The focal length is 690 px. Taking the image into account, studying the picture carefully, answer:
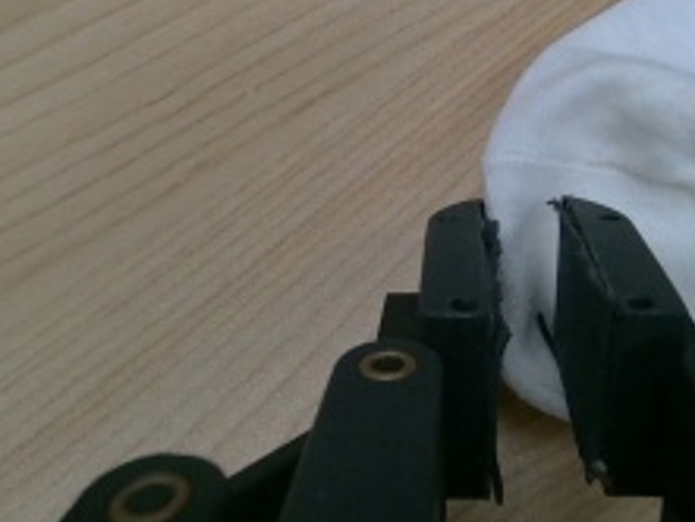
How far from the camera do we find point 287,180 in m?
0.129

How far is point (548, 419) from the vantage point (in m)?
0.095

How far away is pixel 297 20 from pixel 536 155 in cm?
6.7

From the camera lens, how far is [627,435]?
0.238 ft

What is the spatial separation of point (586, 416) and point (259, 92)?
9.1cm

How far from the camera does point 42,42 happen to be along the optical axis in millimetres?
147

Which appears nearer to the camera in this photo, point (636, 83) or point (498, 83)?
point (636, 83)

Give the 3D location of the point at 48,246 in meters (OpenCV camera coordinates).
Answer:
(-0.051, -0.003, 0.128)

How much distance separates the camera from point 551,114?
10.2cm

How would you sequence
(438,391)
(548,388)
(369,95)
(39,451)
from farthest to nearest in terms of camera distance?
(369,95) → (39,451) → (548,388) → (438,391)

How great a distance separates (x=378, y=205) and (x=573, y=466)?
5.5 cm

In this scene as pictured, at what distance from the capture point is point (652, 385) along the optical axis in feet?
0.230

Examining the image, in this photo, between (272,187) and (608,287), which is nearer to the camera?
(608,287)

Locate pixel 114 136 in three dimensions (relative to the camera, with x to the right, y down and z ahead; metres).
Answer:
(-0.043, -0.024, 0.136)

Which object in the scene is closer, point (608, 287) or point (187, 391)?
point (608, 287)

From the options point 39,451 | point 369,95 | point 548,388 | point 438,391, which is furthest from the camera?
point 369,95

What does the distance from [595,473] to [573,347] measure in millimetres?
15

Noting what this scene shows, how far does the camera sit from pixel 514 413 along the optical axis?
96 millimetres

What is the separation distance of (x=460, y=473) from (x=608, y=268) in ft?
0.095

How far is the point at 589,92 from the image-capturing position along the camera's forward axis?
0.100 metres

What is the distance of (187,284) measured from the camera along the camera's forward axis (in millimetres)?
123

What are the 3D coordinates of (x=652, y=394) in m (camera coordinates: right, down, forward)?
(0.033, 0.015, 0.071)

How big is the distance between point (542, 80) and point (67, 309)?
89 mm
